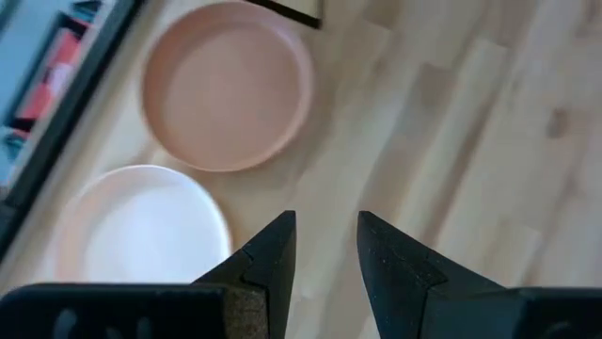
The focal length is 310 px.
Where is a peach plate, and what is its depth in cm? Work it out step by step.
Location: (228, 85)
Opposite edges: (155, 137), (296, 37)
Size in pixels = √((296 − 155)² + (137 − 37)²) = 173 px
True size ≈ 18.6 cm
Depth = focal length × true size ÷ size in pixels = 310 × 18.6 ÷ 173 = 33.3 cm
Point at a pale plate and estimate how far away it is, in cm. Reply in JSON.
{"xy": [141, 226], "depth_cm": 32.7}
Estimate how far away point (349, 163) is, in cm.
32.1
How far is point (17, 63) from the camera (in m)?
0.97
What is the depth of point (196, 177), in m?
0.33
